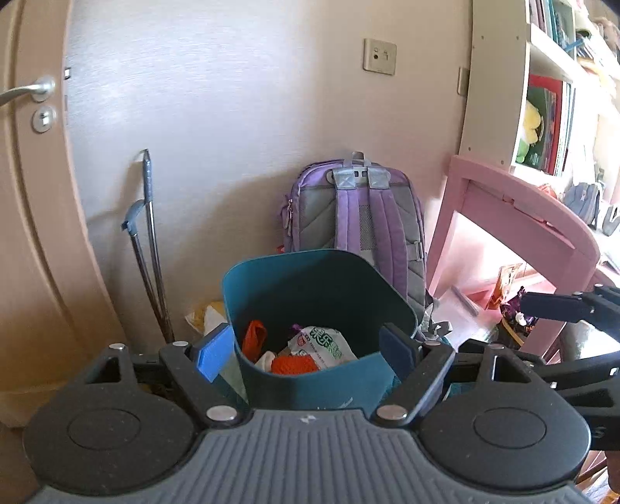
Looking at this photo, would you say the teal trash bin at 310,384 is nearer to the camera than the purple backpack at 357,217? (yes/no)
yes
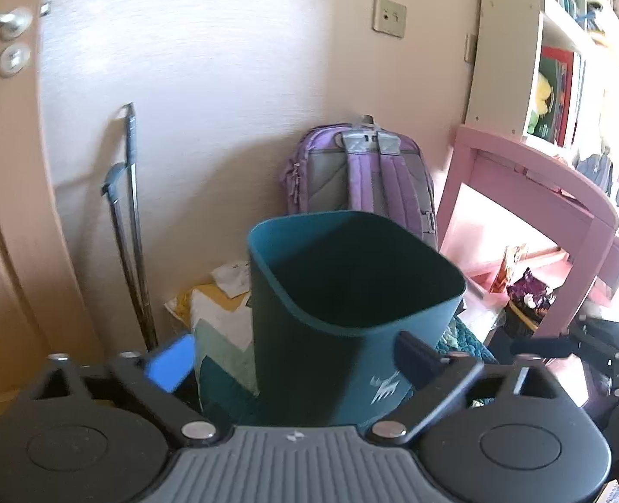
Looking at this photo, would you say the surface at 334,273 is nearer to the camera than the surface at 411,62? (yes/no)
yes
